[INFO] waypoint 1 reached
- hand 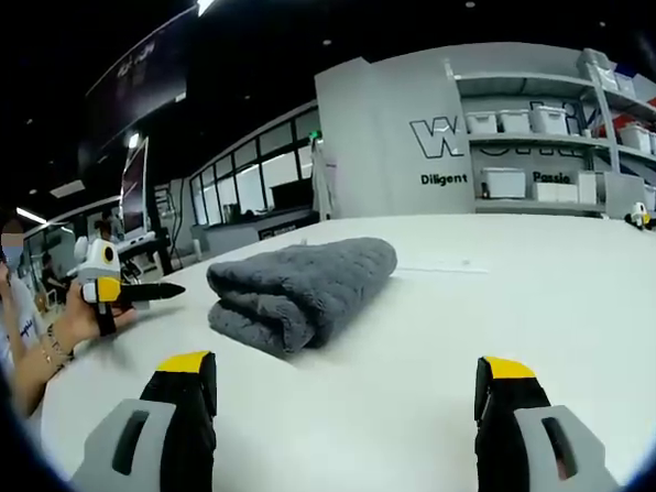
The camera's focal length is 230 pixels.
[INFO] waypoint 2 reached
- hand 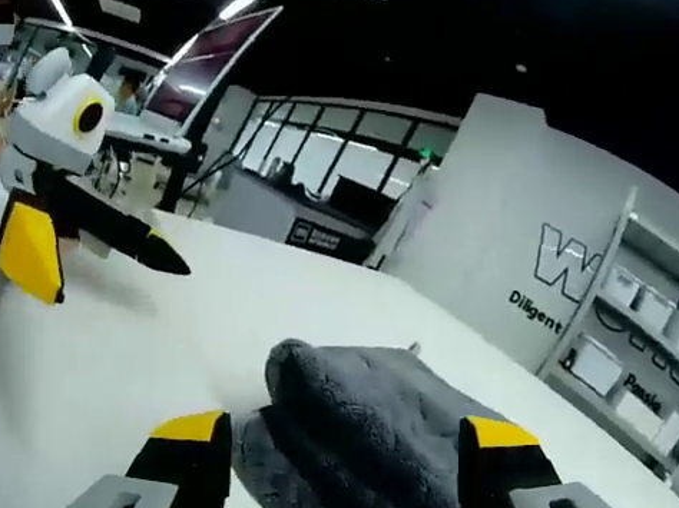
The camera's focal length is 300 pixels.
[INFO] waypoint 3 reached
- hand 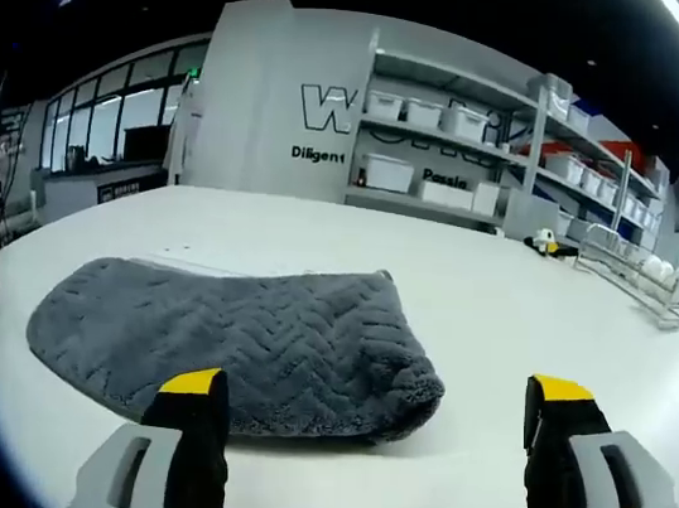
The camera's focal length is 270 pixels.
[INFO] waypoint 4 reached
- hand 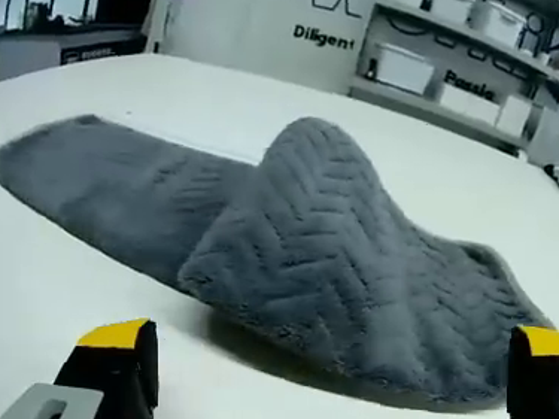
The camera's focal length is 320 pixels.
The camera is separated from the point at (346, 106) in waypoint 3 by 2.263m.
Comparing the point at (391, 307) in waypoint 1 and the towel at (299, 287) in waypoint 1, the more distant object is the point at (391, 307) in waypoint 1.
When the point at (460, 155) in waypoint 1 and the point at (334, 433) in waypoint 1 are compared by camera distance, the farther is the point at (460, 155) in waypoint 1.
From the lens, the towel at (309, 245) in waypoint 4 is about 0.165m away.
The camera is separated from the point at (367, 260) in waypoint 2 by 2.596m.
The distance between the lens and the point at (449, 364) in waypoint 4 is 0.144m.
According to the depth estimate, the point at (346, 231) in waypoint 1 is 0.801m from the camera.
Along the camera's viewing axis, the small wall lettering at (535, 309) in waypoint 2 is 2.069m out.
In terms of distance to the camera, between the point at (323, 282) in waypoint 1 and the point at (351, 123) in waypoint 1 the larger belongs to the point at (351, 123) in waypoint 1.
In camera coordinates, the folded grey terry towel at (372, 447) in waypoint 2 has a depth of 0.118m.
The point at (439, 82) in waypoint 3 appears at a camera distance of 1.933m.
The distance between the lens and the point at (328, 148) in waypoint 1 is 2.721m.
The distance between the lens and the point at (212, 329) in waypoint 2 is 0.248m.
